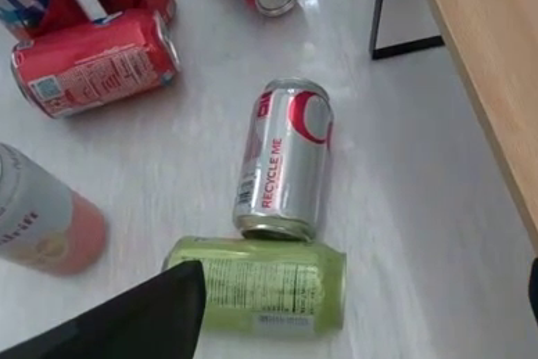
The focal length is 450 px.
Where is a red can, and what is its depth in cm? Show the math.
Location: (100, 61)
Edges: (20, 86), (170, 41)
Span in pixels = √((170 − 20)² + (86 − 41)²) = 157 px
True span ≈ 12.1 cm
Distance = focal length × true span ÷ span in pixels = 450 × 12.1 ÷ 157 = 34.7 cm
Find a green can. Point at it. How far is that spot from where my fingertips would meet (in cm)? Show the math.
Where the fingertips would meet: at (369, 289), depth ≈ 10.9 cm
Green can: at (273, 280), depth ≈ 28.8 cm
Ahead = object depth − fingertip depth = 28.8 − 10.9 = 17.9 cm
Right of the fingertips ≈ -4.4 cm
Down from the fingertips ≈ 2.5 cm
Distance = √(ahead² + right² + down²) = √(17.9² + (-4.4)² + 2.5²) = 18.6 cm
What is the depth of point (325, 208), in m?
0.37
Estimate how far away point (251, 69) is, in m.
0.42
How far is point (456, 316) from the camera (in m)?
0.34
